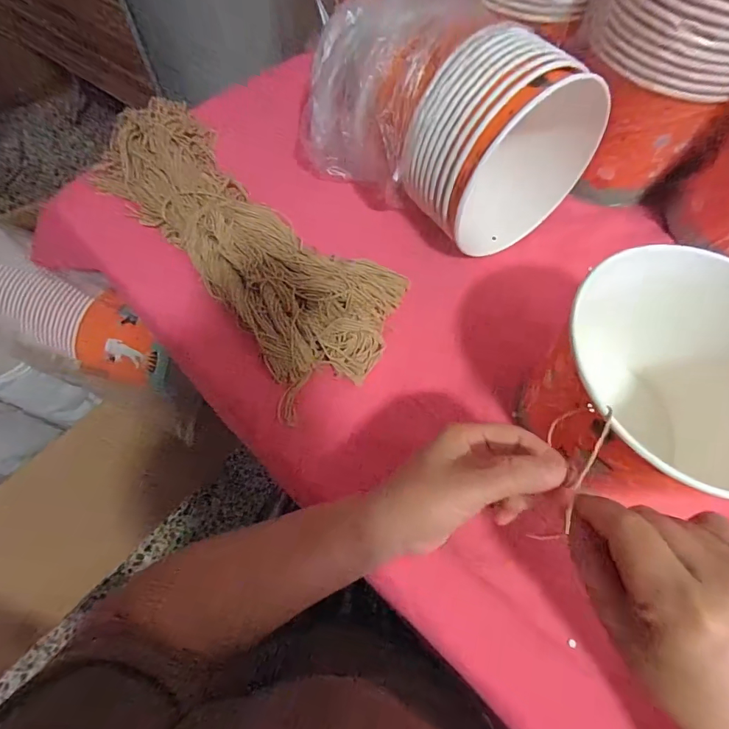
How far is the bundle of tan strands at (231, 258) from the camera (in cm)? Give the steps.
Edges: (148, 103), (365, 377)
Actual size ≈ 35.9 cm
Size in the image = sqrt((365 - 148)^2 + (377 - 103)^2) = 350 px
Focal length ≈ 410 px
Depth = focal length * actual size / size in the image = 410 * 35.9 / 350 = 42.1 cm
